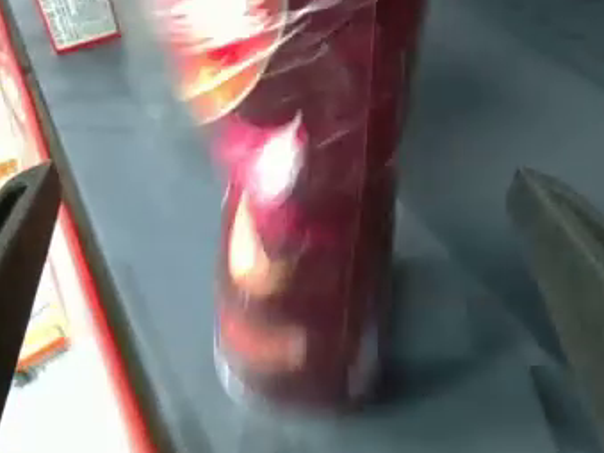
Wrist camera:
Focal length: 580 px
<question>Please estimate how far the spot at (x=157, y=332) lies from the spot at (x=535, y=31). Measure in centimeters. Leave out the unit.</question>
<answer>28.9</answer>
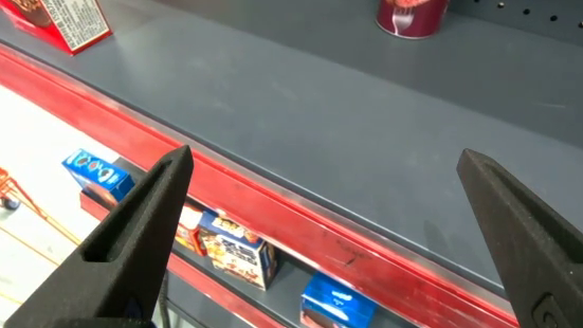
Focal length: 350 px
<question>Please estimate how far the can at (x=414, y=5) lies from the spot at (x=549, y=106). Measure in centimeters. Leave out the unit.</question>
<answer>16.3</answer>
